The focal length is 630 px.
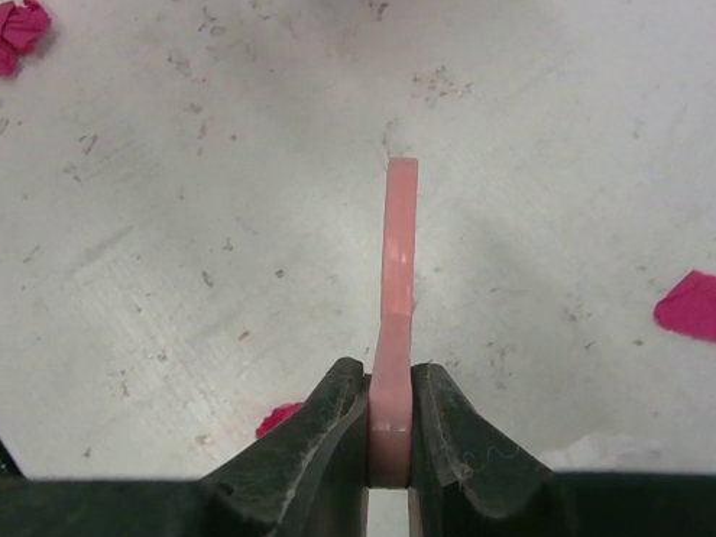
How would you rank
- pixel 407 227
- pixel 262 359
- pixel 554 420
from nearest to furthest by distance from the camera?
pixel 407 227 < pixel 554 420 < pixel 262 359

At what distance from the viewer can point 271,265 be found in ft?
1.288

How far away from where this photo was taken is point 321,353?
0.379m

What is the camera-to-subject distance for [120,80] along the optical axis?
42.8cm

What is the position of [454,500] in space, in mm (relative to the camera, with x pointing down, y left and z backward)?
(25, -10, -66)

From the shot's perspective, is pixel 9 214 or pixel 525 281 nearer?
pixel 525 281

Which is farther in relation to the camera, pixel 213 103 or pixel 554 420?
pixel 213 103

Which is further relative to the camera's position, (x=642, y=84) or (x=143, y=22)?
(x=143, y=22)

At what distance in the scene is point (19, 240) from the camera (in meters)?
0.411

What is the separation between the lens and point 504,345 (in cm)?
37.0

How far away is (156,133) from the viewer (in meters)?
0.418

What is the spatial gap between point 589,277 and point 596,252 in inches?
0.64

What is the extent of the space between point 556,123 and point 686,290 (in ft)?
0.429

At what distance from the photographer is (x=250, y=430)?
1.224ft

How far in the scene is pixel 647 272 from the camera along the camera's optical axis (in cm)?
37.1

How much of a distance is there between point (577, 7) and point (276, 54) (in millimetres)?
200

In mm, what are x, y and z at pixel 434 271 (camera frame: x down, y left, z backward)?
(2, -47, -383)

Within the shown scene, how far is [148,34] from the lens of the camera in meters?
0.433

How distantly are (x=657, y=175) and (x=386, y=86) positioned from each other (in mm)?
180

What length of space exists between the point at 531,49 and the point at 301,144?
0.161 meters

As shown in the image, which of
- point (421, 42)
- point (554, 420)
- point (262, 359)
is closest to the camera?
point (554, 420)

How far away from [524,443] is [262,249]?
19.7 centimetres

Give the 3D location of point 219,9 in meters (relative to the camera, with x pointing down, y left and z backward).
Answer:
(-0.172, 0.092, -0.432)
